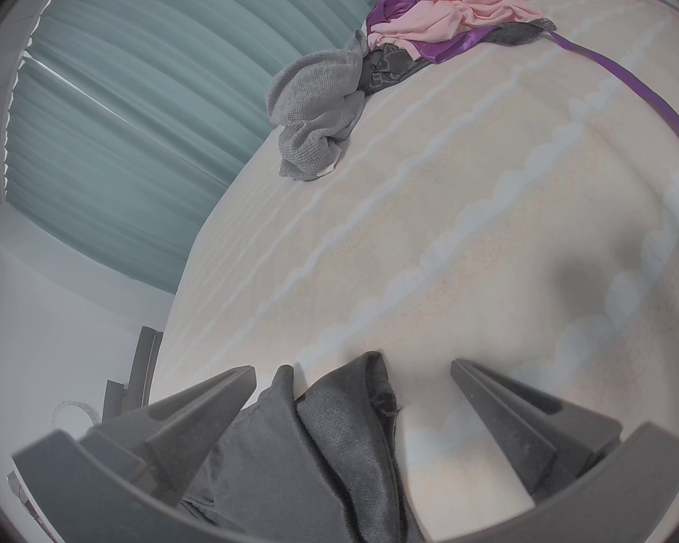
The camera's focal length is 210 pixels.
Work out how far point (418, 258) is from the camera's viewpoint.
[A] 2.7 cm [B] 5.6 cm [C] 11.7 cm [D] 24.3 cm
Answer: [C] 11.7 cm
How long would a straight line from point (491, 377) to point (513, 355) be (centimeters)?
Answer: 1.3 cm
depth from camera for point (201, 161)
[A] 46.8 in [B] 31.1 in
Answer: [A] 46.8 in
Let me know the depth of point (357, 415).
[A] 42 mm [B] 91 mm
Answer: [B] 91 mm
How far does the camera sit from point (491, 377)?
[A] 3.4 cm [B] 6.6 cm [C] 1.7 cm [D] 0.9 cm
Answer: [B] 6.6 cm
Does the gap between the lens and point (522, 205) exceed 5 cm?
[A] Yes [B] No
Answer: [A] Yes
